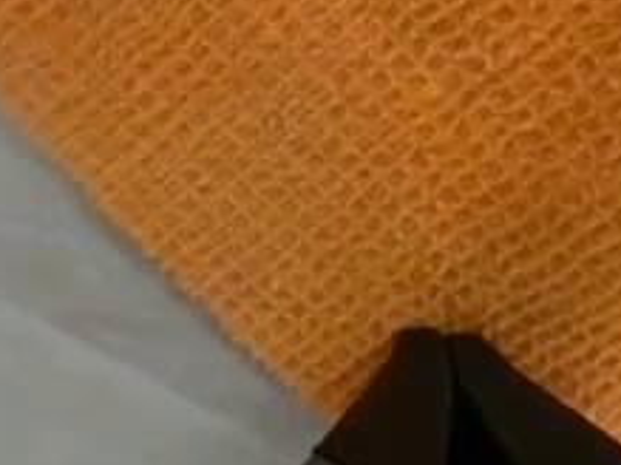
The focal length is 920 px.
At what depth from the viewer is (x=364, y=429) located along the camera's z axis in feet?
0.265

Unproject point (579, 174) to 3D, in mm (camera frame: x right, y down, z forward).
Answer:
(30, -6, 100)

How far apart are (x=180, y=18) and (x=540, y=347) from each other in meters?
0.056

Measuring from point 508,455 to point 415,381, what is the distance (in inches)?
0.71

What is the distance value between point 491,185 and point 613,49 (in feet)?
0.064

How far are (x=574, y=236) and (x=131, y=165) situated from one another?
0.167ft

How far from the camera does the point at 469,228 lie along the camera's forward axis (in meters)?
0.104

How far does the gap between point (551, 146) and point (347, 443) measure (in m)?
0.042

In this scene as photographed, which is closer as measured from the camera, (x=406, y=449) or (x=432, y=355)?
(x=406, y=449)

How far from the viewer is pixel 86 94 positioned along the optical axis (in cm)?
10.4

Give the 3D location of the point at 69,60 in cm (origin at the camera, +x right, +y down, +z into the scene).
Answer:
(-2.6, -1.9, 10.3)

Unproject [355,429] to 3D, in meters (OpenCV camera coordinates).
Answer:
(0.004, 0.017, 0.081)

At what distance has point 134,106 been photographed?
0.104 m

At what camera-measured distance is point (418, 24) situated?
3.83 inches

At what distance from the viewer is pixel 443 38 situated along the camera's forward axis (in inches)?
3.84

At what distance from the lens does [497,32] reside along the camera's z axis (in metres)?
0.096

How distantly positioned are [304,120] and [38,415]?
4.8 cm

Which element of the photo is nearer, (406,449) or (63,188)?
(406,449)

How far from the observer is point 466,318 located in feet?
0.354

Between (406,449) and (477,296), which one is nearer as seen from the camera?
(406,449)

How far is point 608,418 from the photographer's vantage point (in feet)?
0.358
